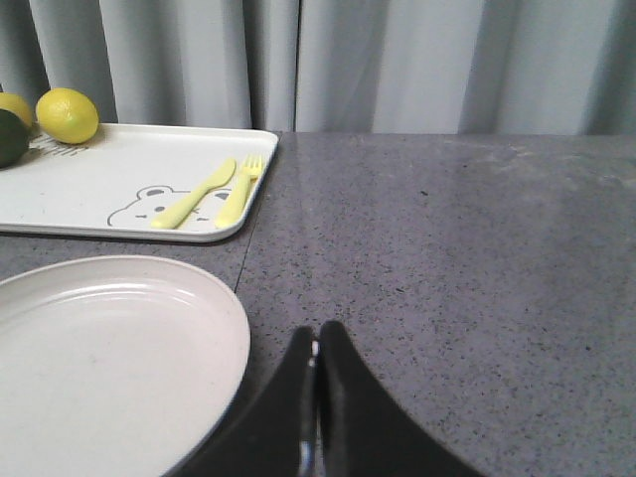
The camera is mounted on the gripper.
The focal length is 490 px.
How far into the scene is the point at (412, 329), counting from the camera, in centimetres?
33.2
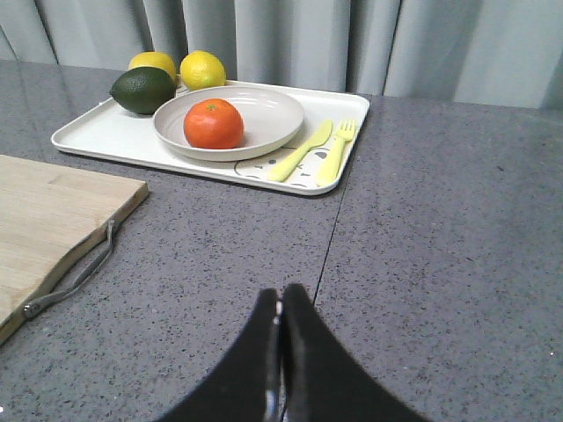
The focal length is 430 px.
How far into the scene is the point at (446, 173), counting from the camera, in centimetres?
50.5
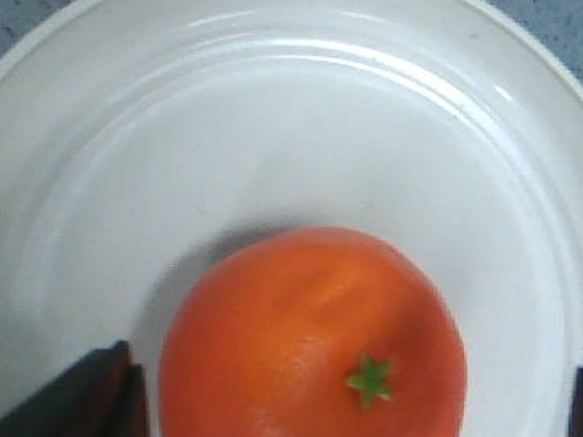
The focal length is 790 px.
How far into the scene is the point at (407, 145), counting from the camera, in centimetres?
23.4
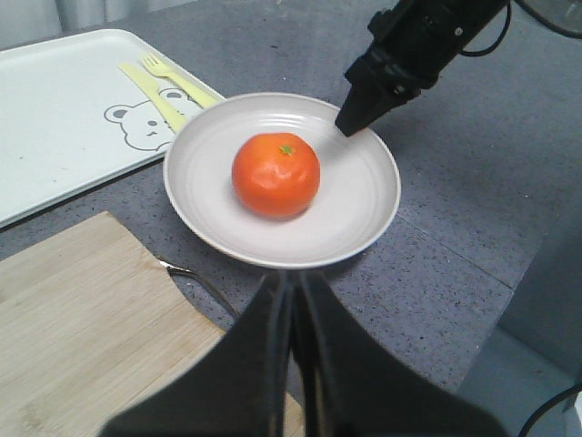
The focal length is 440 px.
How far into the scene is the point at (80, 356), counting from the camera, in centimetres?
28.5
